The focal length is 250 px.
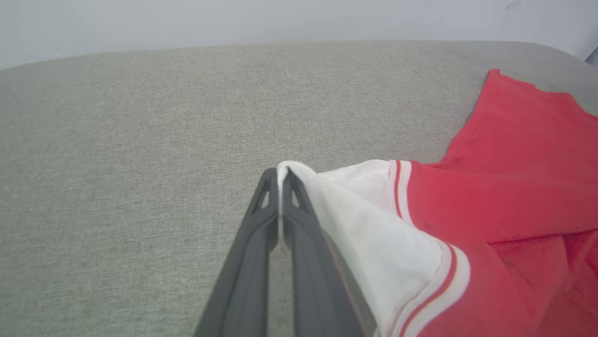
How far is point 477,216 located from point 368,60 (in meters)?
0.255

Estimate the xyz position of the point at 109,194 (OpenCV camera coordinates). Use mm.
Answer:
(-146, 20, 185)

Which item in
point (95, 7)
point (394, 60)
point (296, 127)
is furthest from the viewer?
point (95, 7)

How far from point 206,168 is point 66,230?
10.5 cm

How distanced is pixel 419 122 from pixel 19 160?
1.259 feet

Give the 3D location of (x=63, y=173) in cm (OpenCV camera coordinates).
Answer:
(-19.5, 0.5, 19.4)

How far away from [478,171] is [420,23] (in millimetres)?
568

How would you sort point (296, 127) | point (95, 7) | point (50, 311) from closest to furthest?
point (50, 311) < point (296, 127) < point (95, 7)

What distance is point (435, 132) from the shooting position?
0.835ft

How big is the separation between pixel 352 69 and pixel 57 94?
0.362 m

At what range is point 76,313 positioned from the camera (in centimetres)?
14.0

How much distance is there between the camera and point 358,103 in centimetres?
27.6

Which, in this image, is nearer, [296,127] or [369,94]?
[296,127]

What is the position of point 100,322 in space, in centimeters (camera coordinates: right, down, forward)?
(-11.5, 9.0, 13.9)

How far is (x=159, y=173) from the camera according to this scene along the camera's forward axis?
0.658ft

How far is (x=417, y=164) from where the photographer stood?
20.9cm

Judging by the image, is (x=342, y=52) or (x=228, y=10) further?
(x=228, y=10)

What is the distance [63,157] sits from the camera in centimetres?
20.5

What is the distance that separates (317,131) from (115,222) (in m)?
0.182

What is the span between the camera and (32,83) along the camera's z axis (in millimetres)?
282

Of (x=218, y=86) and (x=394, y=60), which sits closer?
(x=218, y=86)

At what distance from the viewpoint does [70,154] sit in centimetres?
20.7

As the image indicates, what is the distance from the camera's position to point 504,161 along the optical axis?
234 mm
